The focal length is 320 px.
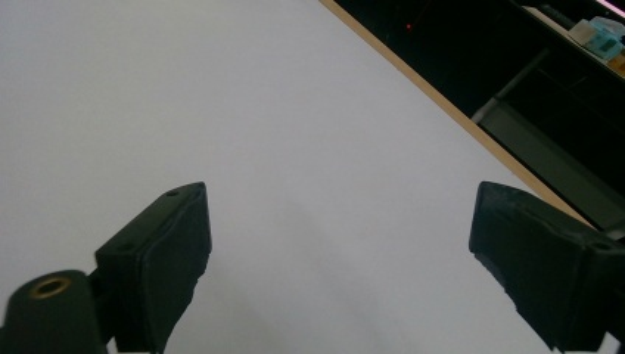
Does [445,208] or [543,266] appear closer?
[543,266]

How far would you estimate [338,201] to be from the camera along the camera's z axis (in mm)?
233

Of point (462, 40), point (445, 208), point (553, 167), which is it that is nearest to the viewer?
point (445, 208)

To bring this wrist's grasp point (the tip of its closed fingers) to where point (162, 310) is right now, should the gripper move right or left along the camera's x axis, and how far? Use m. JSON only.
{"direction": "left", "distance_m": 0.040}

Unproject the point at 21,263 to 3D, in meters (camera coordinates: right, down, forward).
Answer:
(-0.122, 0.036, 0.134)

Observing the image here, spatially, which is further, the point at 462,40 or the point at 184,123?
the point at 462,40

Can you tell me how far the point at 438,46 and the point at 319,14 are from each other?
60.59 inches

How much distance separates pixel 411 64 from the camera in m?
1.88

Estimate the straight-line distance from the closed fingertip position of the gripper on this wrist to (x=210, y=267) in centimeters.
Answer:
8.9

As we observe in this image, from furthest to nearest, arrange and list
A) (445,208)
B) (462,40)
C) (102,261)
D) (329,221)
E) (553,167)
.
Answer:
(462,40), (553,167), (445,208), (329,221), (102,261)

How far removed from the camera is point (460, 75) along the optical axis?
5.403ft

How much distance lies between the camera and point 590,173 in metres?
1.40

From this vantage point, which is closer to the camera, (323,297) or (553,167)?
(323,297)

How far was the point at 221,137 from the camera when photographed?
225mm

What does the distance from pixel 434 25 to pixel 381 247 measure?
6.156 ft

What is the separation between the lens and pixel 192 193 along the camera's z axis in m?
0.09

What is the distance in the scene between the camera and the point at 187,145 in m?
0.21

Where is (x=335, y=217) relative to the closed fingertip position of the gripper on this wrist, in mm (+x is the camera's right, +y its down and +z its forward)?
(8, 19, 109)

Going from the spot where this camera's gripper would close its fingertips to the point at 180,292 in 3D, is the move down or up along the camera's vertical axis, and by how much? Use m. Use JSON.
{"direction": "down", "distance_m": 0.019}

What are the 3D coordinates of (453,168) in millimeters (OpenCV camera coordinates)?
(148, -10, 332)

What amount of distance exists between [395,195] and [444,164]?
0.10 metres

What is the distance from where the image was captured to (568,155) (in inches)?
56.47

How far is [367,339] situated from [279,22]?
34.8 centimetres

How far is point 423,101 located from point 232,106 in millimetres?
263

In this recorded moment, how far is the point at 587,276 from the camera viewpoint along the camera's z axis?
6.1cm

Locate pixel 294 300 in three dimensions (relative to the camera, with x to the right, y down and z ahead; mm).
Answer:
(-9, 66, 172)
